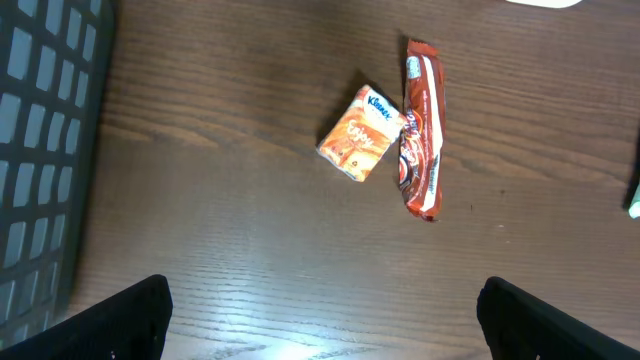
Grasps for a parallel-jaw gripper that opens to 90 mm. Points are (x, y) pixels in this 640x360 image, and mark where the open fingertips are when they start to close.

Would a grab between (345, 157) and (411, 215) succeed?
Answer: No

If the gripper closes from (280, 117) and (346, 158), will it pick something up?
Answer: No

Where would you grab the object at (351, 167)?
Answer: [[328, 114], [389, 160]]

